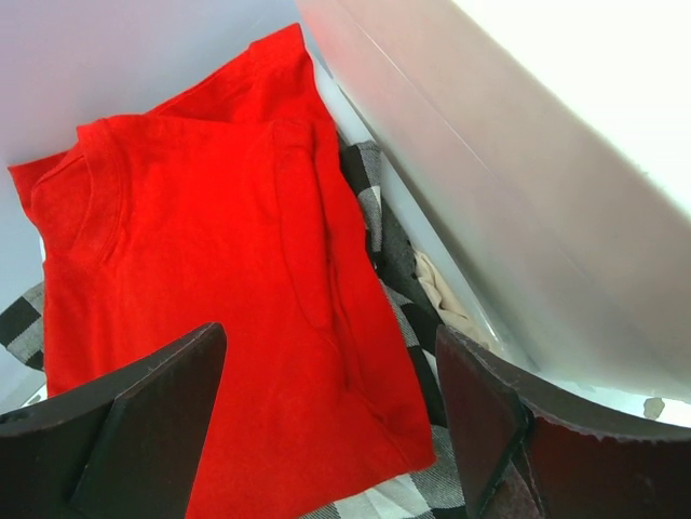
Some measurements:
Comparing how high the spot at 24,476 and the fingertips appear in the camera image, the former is lower.
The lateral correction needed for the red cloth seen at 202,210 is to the left.
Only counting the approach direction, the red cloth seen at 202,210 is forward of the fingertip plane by 6 inches.
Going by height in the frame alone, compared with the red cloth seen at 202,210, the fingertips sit lower.
